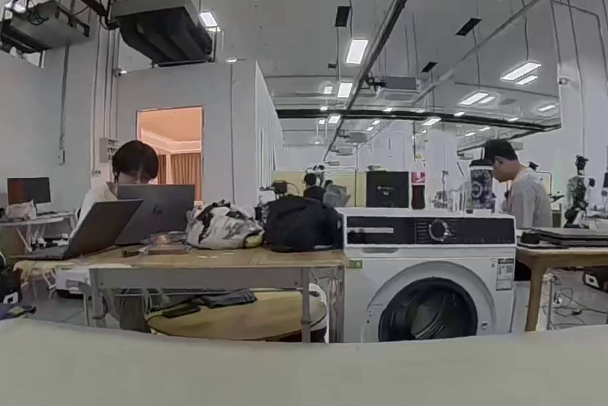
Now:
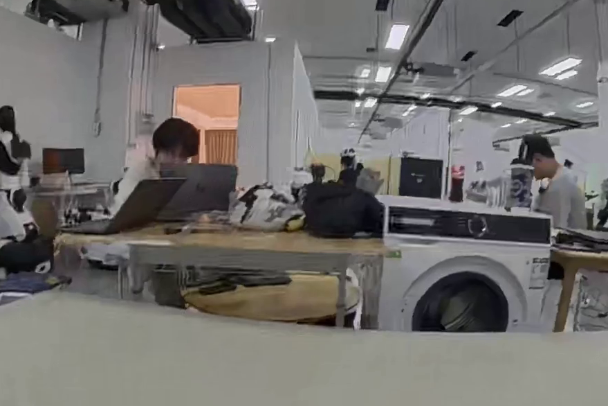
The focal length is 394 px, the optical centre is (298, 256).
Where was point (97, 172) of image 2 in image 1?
[62, 201]
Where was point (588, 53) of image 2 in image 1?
[547, 55]
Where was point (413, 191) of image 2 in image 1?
[380, 204]
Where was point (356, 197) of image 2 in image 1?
[313, 210]
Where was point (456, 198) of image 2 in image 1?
[417, 205]
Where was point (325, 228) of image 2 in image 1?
[284, 242]
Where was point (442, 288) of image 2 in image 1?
[407, 296]
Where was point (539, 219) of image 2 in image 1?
[501, 219]
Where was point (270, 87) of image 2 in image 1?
[233, 108]
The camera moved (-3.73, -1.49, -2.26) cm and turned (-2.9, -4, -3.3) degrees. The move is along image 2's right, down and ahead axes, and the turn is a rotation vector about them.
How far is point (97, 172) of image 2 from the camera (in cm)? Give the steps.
Same point in image 1: (62, 201)
Lens distortion: too large to triangulate
Depth by eye ≈ 536.6 cm
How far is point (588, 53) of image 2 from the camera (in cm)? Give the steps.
Same point in image 1: (547, 55)
Lens distortion: too large to triangulate
Depth by eye ≈ 537.3 cm
